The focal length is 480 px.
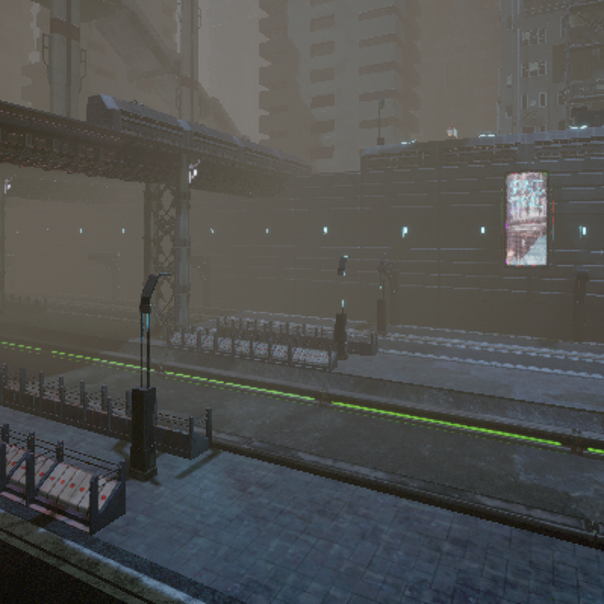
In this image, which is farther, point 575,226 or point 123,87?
point 123,87

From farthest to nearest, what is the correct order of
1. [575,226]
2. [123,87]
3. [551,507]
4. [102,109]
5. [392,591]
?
[123,87]
[575,226]
[102,109]
[551,507]
[392,591]

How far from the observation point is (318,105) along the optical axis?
176ft

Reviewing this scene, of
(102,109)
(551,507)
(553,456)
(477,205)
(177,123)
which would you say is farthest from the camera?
(477,205)

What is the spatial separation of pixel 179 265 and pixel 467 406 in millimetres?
18328

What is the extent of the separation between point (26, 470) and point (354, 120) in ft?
158

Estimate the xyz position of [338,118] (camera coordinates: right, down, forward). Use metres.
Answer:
(4.10, -20.98, 52.98)

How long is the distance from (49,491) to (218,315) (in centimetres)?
2903

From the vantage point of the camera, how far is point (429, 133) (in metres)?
77.1

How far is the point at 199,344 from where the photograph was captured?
2870 centimetres

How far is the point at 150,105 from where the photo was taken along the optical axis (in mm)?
57651

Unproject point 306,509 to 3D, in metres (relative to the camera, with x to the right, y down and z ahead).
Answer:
(0.07, 5.02, 12.88)

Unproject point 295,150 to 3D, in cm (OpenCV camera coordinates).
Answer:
(-77, -1813, 5560)

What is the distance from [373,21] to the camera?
1954 inches

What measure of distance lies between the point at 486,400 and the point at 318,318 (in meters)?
20.0

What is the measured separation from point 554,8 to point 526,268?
28.1 metres

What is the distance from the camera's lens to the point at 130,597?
981 cm

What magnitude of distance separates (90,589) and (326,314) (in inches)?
1264

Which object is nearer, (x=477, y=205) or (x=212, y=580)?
(x=212, y=580)

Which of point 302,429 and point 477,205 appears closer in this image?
point 302,429

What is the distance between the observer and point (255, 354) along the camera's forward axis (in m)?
27.4

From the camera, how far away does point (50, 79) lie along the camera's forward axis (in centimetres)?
3162

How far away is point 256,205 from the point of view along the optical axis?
42.6 m
